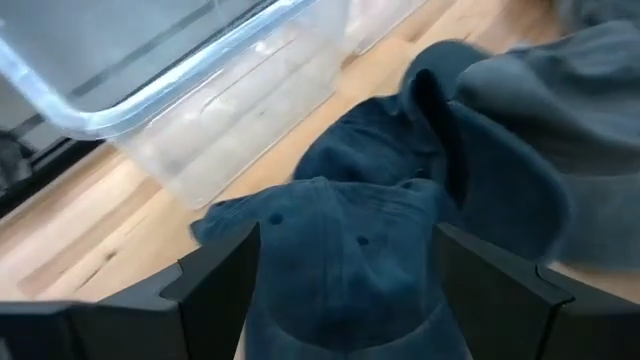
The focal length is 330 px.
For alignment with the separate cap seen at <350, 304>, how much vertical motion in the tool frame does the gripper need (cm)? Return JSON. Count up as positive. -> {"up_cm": -7.8}
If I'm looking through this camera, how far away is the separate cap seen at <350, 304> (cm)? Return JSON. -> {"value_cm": 19.2}
